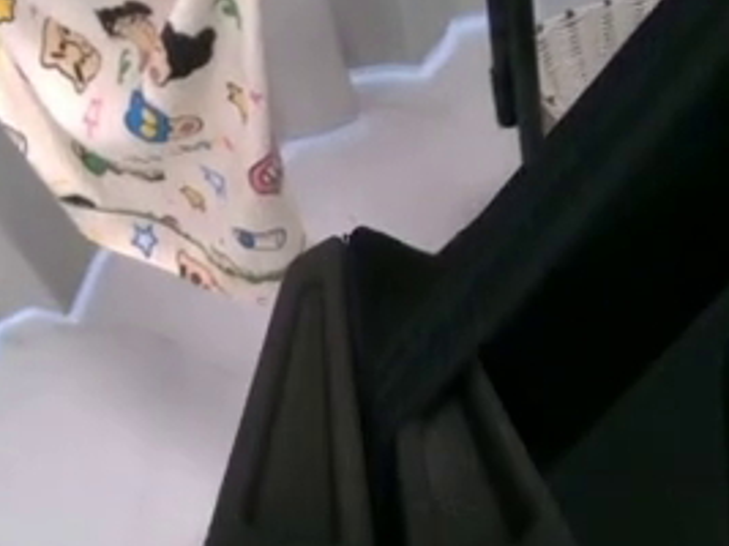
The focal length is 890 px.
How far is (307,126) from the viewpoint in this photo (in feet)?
4.695

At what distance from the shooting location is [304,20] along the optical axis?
1280 millimetres

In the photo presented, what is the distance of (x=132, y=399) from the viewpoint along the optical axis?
1.282 meters

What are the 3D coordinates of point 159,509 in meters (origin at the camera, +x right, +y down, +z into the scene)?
(-0.281, 0.322, 1.172)

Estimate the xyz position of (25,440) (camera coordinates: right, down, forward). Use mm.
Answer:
(-505, 250, 1261)

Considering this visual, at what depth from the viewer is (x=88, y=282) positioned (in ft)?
4.493

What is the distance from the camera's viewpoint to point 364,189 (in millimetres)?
1447

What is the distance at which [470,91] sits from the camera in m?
1.514

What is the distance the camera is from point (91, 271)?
1.359 m

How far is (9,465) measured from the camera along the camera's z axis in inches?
48.81

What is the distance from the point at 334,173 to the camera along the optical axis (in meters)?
1.472
